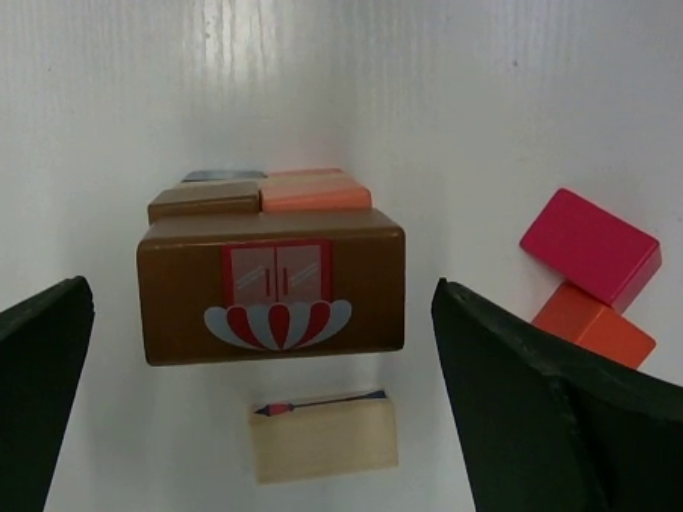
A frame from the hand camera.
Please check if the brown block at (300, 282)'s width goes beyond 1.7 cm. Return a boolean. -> True
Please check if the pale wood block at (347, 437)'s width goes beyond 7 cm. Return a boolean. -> False
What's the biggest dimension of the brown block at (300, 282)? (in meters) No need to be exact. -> 0.06
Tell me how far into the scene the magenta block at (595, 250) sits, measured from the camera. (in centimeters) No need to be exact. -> 23
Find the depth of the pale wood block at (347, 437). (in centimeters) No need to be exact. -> 24
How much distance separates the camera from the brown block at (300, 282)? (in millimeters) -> 132
